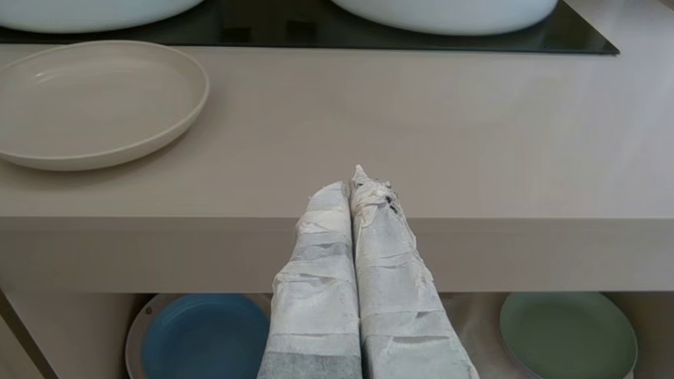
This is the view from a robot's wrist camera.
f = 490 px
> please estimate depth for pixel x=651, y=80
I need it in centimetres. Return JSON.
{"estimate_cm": 52.1}
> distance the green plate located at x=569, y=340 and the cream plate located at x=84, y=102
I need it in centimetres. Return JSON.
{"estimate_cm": 71.5}
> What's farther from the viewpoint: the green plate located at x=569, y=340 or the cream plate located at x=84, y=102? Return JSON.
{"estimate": "green plate"}
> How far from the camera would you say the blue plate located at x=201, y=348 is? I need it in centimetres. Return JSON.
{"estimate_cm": 69.0}
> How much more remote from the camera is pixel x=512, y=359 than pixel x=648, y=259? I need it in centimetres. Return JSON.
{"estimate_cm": 31.6}
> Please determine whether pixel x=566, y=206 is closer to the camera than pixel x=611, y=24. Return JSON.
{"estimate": true}
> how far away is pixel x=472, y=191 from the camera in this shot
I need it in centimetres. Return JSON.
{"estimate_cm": 36.7}
